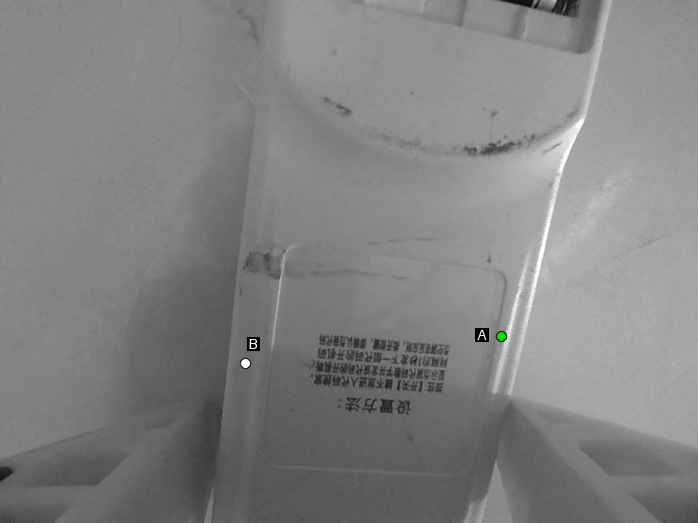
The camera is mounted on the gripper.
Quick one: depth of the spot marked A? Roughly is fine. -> about 8 cm
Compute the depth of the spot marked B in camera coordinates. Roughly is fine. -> about 7 cm
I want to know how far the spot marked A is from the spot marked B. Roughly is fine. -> about 5 cm
